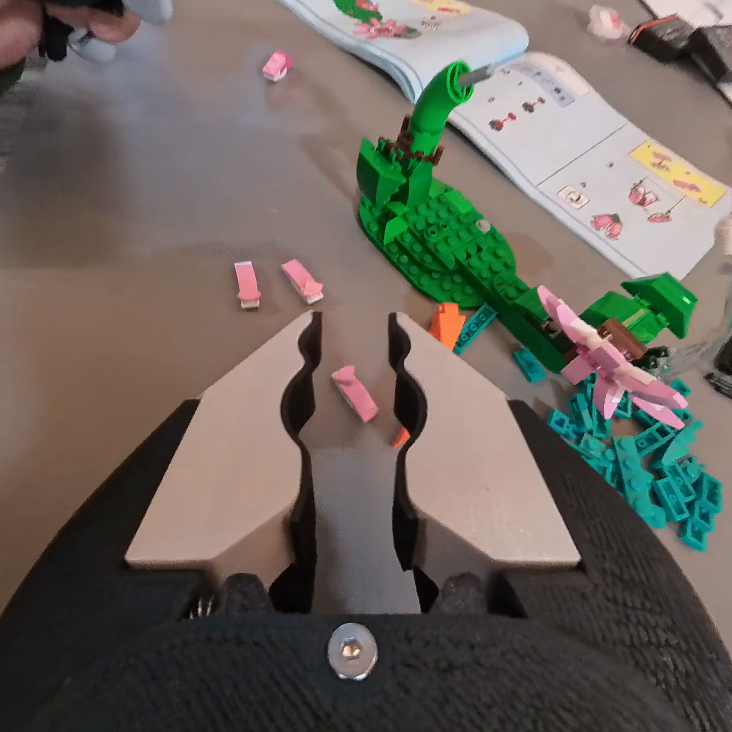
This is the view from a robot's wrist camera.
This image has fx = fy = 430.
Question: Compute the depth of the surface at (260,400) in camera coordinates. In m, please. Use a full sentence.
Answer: The distance between the lens and the surface at (260,400) is 0.095 metres.

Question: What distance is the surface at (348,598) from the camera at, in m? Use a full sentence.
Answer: The distance from the camera to the surface at (348,598) is 0.149 metres.

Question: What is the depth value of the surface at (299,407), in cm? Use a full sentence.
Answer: The surface at (299,407) sits 10.4 centimetres from the camera.

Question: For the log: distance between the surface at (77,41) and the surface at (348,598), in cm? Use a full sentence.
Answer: Measured in 3D, the distance from the surface at (77,41) to the surface at (348,598) is 32.8 centimetres.

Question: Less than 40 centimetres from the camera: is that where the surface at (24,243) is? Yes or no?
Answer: yes

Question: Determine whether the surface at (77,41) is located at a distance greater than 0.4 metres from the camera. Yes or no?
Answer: no

